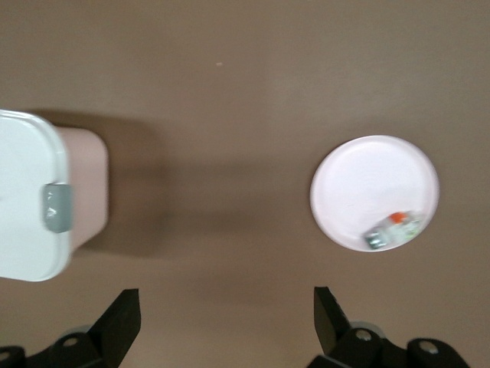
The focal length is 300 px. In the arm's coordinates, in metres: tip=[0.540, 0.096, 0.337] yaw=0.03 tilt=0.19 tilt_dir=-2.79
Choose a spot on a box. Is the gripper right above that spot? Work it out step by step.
Box: pixel (31, 198)
Going straight down, the gripper lands at: (274, 184)
Error right in the image: about -0.312 m
Error up in the image: about 0.005 m, ignoring height (the point only appears below the landing spot because of the viewpoint)
Image right, in the arm's axes = (cos(yaw), sin(yaw)) = (cos(0.03), sin(0.03)) = (1.000, 0.030)
Image up, in the arm's axes = (-sin(yaw), cos(yaw)) = (-0.030, 1.000)
Move = error right * image right + error up * image up = -0.312 * (1.000, 0.030) + 0.005 * (-0.030, 1.000) = (-0.312, -0.004) m
Target = tip + move = (0.540, 0.096) + (-0.312, -0.004) = (0.228, 0.092) m
Distance to move = sqrt((-0.312)^2 + (-0.004)^2) = 0.312 m
Lined up (within 0.02 m)? 0.312 >= 0.02, so no
